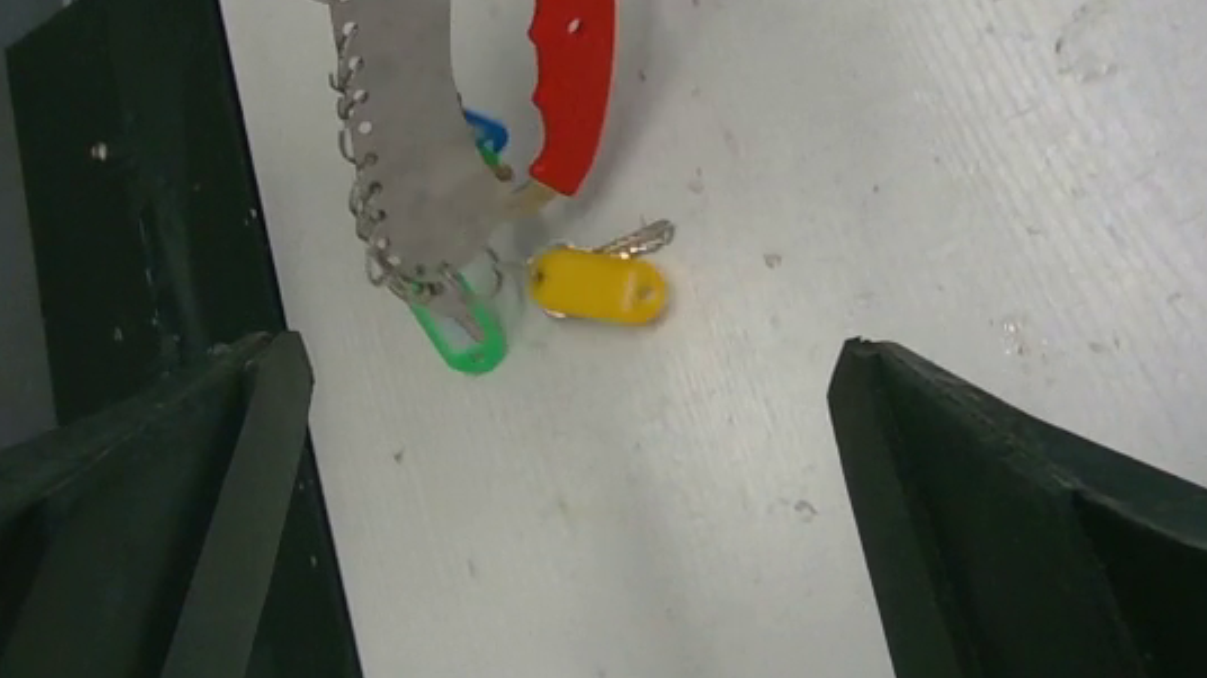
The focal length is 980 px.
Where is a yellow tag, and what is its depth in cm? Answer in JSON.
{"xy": [609, 289], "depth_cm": 32.5}
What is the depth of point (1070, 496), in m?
0.083
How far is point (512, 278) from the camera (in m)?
0.354
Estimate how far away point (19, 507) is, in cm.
8.1
